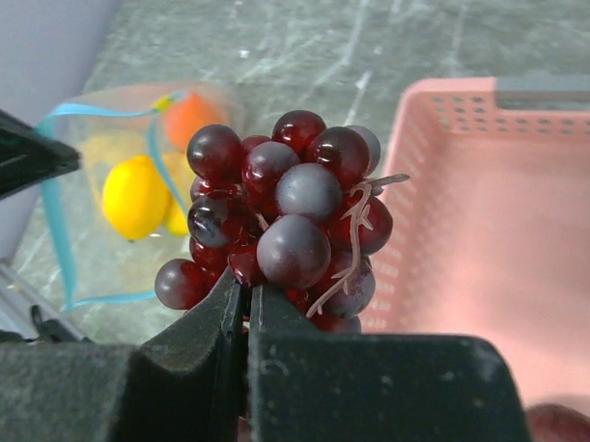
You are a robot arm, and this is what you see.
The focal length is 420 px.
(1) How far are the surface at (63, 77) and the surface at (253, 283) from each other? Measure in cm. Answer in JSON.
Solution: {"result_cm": 73.2}
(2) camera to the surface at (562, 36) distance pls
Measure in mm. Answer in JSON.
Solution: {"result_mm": 369}
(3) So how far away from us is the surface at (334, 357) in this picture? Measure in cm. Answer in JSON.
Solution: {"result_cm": 3.3}
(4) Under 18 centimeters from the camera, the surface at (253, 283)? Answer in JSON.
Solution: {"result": true}
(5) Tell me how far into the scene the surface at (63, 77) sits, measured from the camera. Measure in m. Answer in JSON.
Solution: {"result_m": 0.685}
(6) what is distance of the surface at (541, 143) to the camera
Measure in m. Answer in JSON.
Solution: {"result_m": 0.357}
